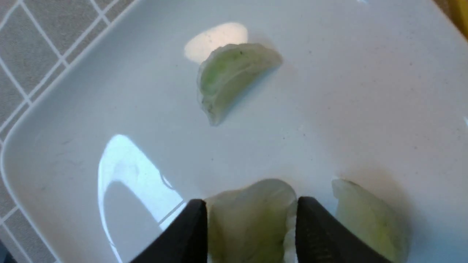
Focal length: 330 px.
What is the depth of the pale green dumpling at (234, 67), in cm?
16.3
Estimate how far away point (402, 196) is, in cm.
15.6
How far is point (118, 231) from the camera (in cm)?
20.6
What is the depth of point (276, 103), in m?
0.167
